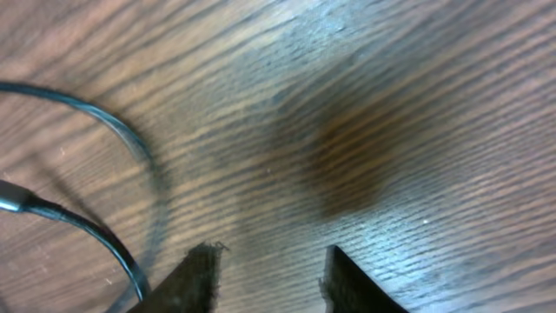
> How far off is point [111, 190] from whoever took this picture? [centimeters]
around 13.5 cm
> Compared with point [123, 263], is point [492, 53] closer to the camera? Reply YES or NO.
YES
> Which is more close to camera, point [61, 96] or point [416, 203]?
point [416, 203]
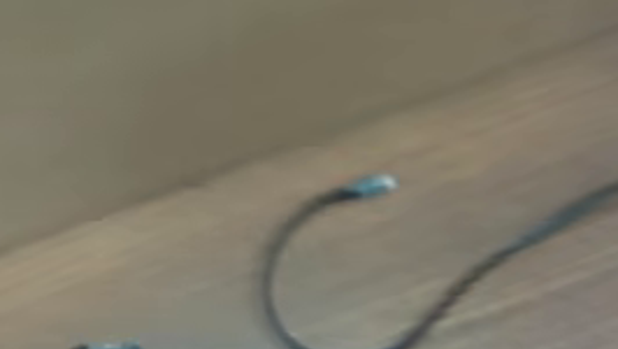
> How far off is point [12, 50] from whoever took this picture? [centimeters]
around 41.6 cm
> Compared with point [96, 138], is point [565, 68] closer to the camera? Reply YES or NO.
NO
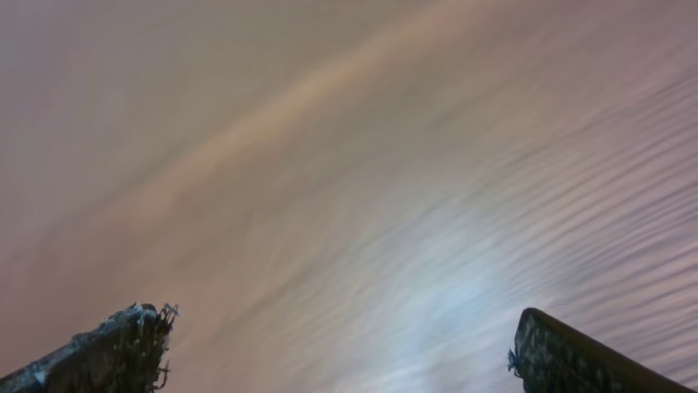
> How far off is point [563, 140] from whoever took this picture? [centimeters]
around 32.6 cm
